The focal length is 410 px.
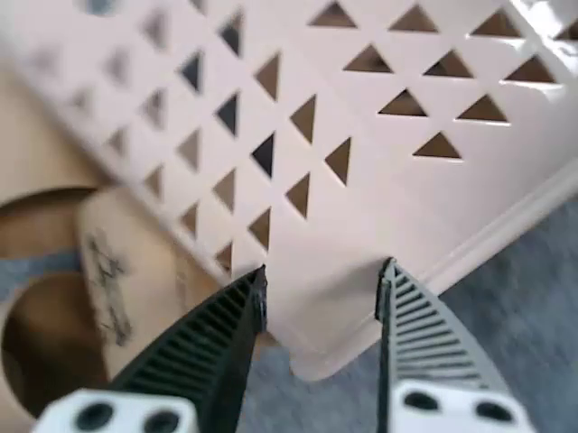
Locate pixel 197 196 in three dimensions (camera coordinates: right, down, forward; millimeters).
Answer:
(-34, -7, 152)

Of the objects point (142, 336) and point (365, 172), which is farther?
point (142, 336)

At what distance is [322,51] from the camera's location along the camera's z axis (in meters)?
0.14

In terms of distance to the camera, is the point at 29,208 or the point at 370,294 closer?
the point at 370,294

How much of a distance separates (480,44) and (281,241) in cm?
9.2

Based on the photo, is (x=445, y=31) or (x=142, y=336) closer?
(x=445, y=31)

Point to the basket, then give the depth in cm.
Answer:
(379, 162), 14.0 cm

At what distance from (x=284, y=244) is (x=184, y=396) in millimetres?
75

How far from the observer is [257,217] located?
0.15 meters

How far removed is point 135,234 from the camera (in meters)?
0.17

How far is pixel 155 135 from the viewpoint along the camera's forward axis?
0.15 meters

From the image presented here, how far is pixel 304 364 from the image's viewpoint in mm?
155

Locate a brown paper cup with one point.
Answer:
(117,270)

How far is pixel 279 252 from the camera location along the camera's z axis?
0.15m

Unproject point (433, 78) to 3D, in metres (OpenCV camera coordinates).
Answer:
(0.047, -0.045, 0.133)

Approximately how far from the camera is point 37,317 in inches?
7.47

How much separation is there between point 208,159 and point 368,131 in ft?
0.19

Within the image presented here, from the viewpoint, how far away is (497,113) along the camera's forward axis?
132mm

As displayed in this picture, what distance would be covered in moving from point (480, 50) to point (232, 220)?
0.10 meters
